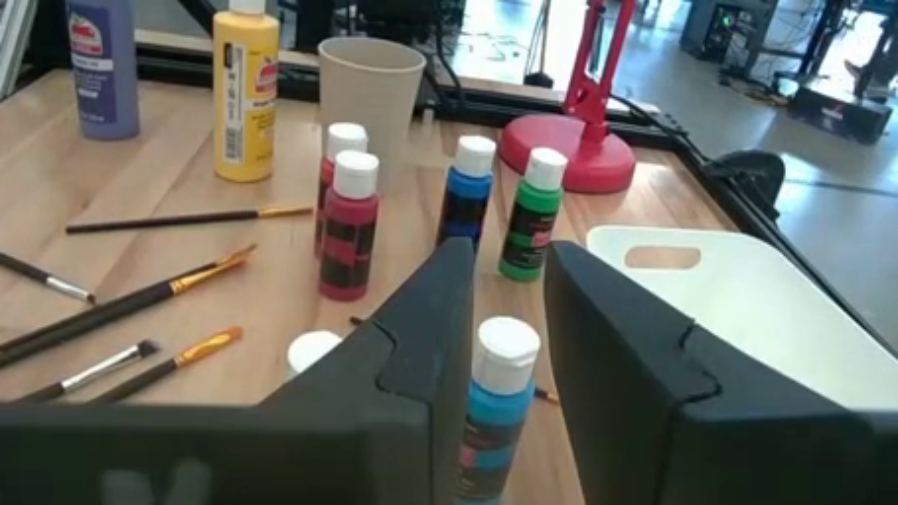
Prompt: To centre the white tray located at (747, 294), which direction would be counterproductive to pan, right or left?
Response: left

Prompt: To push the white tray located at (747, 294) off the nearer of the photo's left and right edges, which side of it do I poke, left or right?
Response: left

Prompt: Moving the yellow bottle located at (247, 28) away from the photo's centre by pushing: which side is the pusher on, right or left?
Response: right

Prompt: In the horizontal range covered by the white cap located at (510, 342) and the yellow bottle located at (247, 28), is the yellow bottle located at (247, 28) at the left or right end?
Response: left

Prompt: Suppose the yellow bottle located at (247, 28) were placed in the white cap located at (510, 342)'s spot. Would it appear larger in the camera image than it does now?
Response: yes

